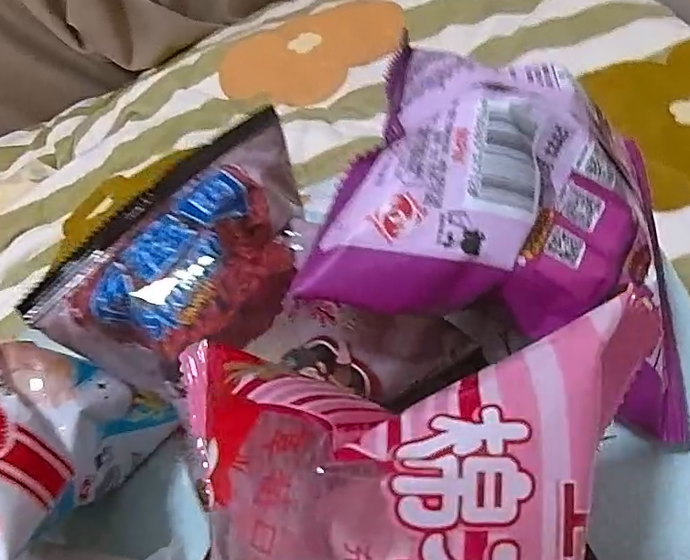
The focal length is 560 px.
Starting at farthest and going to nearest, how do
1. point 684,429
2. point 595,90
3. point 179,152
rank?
1. point 179,152
2. point 595,90
3. point 684,429

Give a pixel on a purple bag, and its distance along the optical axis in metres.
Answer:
(485, 208), 0.147 metres

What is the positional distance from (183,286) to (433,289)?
7.1 centimetres

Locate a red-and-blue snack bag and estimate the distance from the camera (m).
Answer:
(184, 254), 0.164 m

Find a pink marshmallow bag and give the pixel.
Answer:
(467,529)

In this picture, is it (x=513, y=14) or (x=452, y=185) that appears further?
(x=513, y=14)

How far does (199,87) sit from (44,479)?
83.1cm

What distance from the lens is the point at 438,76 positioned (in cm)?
17.1

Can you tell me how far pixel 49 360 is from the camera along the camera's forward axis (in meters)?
0.174

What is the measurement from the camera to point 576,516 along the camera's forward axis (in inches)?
3.07

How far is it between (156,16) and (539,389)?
48.42 inches

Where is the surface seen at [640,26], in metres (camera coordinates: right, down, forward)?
(0.348, -0.338, 0.587)

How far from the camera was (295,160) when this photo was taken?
2.127ft

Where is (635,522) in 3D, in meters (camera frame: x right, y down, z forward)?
(0.082, 0.066, 0.133)

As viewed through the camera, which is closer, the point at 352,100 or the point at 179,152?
the point at 352,100

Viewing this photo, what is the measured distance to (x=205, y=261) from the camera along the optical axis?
0.163m

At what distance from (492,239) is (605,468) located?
76 millimetres

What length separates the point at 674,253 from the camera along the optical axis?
1.324ft

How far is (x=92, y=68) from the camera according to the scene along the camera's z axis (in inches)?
49.46

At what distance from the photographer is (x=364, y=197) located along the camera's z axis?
15.6 cm
